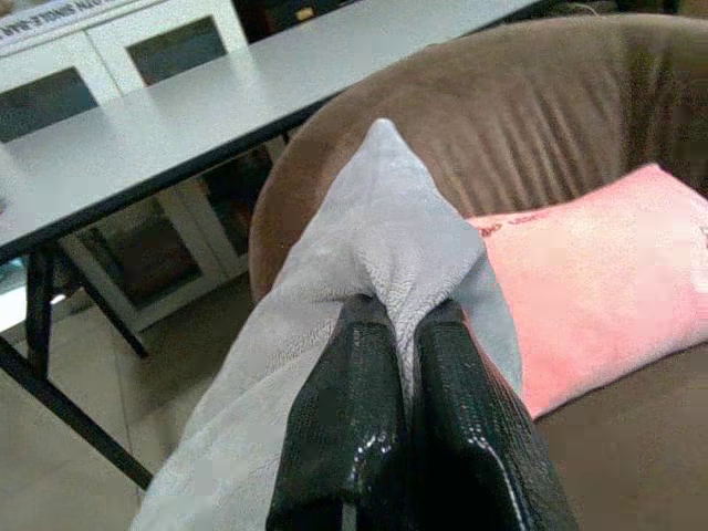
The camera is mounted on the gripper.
- please estimate depth for the spot at <22, 363>
Give it in mm.
- around 734mm
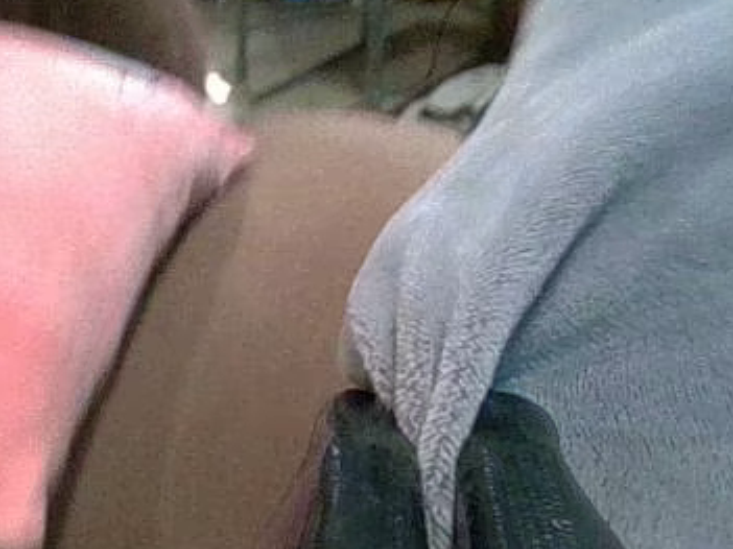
- please estimate depth for the spot at <36, 539>
Give it in mm.
- around 292mm
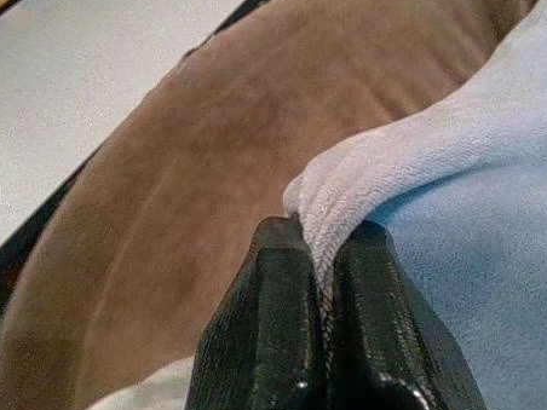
- please estimate depth for the spot at <478, 309>
Give it in mm.
- around 101mm
